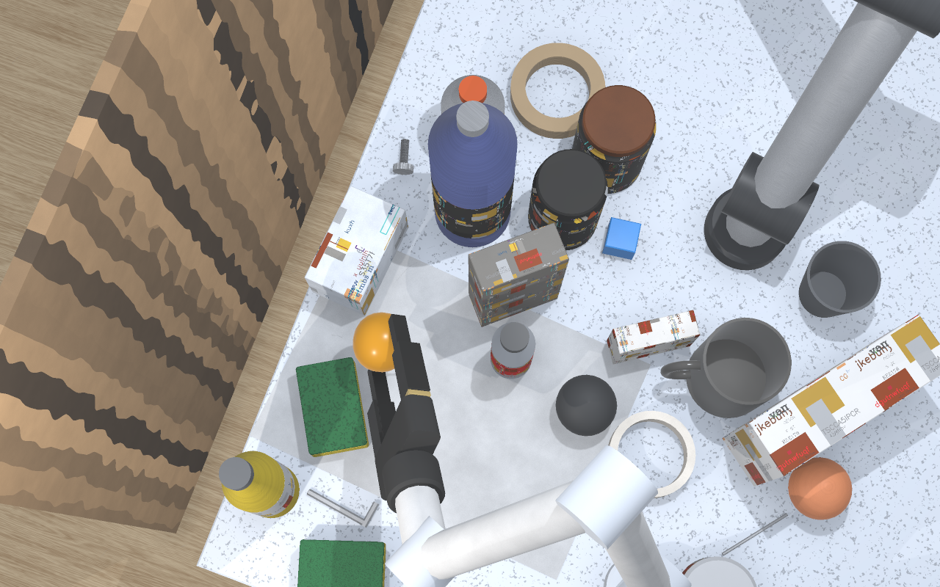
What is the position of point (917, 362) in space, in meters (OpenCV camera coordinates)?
(0.453, 0.069, 1.312)

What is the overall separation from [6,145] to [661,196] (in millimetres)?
1392

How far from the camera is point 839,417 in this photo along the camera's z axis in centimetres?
130.0

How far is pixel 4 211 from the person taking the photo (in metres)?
2.351

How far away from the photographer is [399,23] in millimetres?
2429

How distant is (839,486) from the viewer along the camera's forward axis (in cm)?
136.5

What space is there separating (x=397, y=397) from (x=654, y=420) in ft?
0.941

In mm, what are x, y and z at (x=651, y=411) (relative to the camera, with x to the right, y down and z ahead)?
(199, 129, 1423)

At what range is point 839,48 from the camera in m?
1.133

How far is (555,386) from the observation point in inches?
57.21

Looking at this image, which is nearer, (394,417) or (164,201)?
(394,417)

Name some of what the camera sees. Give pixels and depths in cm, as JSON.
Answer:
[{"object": "ball", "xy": [586, 405], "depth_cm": 138.2}, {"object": "bolt", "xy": [403, 161], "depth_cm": 149.6}]

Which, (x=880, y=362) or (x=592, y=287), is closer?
(x=880, y=362)

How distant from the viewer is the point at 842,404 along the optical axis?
1.302m

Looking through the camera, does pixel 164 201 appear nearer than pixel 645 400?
No

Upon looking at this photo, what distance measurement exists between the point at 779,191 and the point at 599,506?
1.565 ft

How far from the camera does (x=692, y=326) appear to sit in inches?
54.96

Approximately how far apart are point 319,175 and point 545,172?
3.431ft
